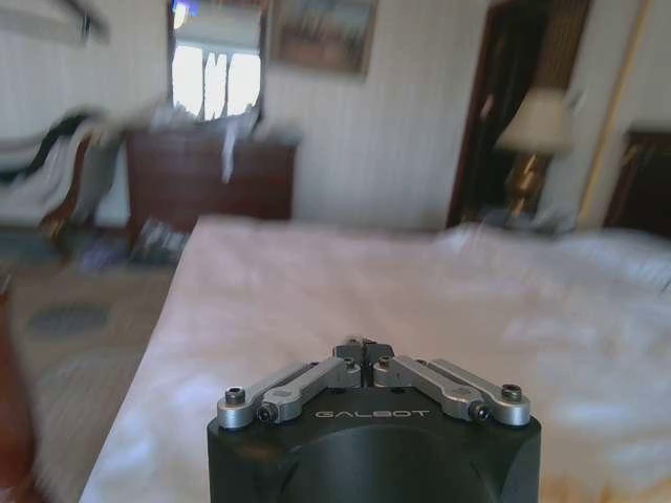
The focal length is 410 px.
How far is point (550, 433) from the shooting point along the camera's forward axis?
2.276ft

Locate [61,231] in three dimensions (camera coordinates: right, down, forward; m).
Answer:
(-1.763, -0.166, 2.612)

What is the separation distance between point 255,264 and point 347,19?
2.764m

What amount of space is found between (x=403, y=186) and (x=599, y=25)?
1844mm

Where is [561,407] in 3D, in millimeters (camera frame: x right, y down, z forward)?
(415, 278, 760)

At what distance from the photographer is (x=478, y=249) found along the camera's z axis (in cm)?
170.0

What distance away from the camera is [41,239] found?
3.020m

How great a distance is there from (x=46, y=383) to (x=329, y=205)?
2.564 meters

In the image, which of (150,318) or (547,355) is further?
(150,318)

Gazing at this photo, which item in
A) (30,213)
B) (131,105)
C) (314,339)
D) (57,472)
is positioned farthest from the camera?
(131,105)

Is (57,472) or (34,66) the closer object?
(57,472)

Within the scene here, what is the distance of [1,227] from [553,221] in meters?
3.300

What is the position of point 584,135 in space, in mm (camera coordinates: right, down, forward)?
(1463, -721, 2429)

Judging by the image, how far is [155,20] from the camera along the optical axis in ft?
9.719

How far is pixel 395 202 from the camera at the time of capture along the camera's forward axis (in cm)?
385.6

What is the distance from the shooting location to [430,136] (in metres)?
3.719

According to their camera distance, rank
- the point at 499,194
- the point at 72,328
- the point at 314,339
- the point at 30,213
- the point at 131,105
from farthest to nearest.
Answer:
the point at 499,194 → the point at 131,105 → the point at 30,213 → the point at 72,328 → the point at 314,339

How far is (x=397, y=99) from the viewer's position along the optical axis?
3547 millimetres

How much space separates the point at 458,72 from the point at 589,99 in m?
1.427

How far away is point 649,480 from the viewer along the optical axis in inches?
24.15

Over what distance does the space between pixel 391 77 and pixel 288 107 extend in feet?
2.983

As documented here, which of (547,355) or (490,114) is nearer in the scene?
(547,355)

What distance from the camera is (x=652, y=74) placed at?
204.2cm
